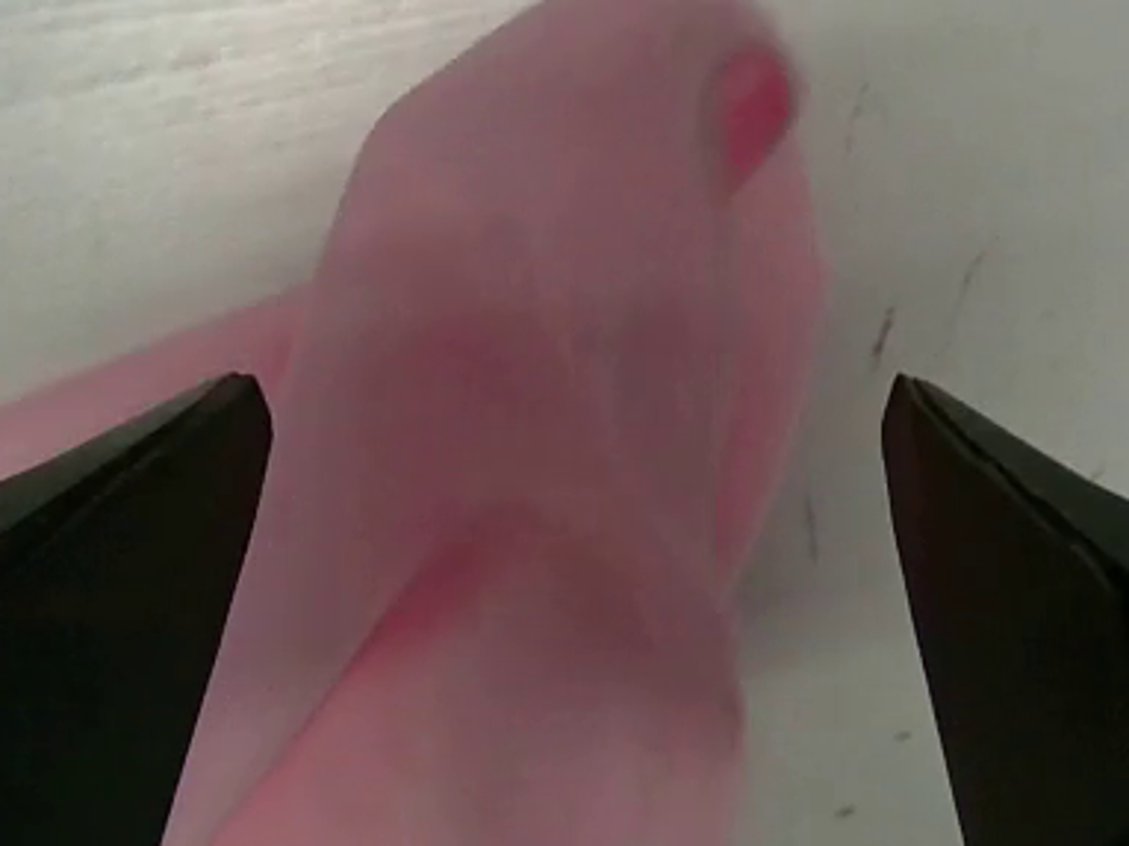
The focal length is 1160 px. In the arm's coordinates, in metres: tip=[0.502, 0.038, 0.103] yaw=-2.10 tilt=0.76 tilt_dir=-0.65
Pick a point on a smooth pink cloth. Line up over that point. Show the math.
Smooth pink cloth: pixel (535, 375)
Going straight down, the gripper lands at: (546, 309)
Offset right in the picture ≈ -0.002 m
Offset up in the picture ≈ -0.014 m
Picture right, in the arm's axes = (cos(yaw), sin(yaw)) = (cos(-2.10), sin(-2.10)) = (-0.505, -0.863)
Picture up, in the arm's axes = (-sin(yaw), cos(yaw)) = (0.863, -0.505)
Move = offset right · picture right + offset up · picture up = -0.002 · (-0.505, -0.863) + (-0.014) · (0.863, -0.505) = (-0.011, 0.009) m
New position = tip + move = (0.502, 0.038) + (-0.011, 0.009) = (0.491, 0.047) m
Length of the move = √((-0.011)² + 0.009²) = 0.014 m
Lined up to begin with (within 0.02 m)? 0.014 < 0.02, so yes
